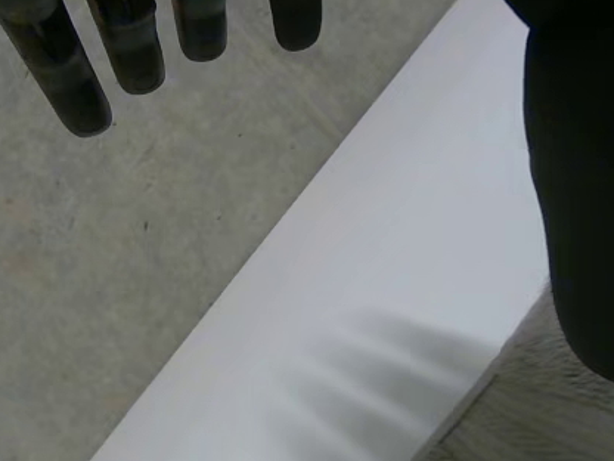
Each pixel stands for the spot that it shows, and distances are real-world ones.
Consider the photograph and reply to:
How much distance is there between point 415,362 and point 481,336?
0.140 ft

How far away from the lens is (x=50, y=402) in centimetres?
52.9

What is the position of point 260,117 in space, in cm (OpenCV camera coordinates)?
(-4.7, -11.5, 60.6)

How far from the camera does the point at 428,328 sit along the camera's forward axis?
318 mm

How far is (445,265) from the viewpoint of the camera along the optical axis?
34.7 centimetres

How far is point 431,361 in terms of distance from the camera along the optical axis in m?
0.299

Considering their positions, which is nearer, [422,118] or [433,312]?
[433,312]

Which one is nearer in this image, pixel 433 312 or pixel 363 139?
pixel 433 312

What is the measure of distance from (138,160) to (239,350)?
0.213m

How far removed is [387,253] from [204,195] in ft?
0.800

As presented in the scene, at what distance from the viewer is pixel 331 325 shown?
39.6 centimetres

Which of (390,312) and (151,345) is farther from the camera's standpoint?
(151,345)

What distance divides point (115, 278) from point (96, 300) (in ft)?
0.089

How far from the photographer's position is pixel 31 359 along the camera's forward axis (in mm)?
522

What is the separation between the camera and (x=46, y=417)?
52.8 cm

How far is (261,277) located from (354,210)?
11.5 centimetres

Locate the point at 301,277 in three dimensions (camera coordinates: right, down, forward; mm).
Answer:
(-4, 39, 483)

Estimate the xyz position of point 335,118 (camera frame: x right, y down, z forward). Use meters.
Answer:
(0.032, -0.120, 0.641)

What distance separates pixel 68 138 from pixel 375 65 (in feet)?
1.095

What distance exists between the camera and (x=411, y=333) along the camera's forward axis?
1.078 ft

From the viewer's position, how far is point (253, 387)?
418mm
